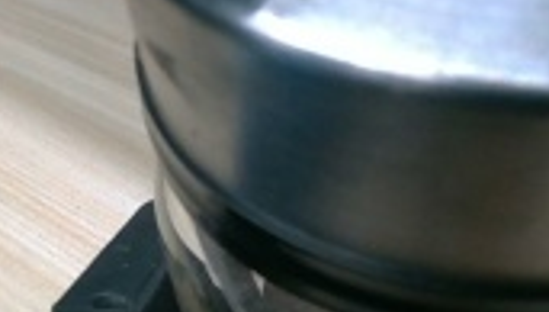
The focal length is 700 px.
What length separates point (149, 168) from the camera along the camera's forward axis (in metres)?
0.247

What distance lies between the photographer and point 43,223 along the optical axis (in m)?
0.232

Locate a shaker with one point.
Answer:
[518,127]

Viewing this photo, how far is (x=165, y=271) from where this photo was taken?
3.09 inches

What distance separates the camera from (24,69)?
29.0cm

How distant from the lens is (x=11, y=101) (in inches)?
10.85

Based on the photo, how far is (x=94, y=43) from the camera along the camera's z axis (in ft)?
0.988

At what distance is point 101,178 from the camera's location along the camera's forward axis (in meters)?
0.245
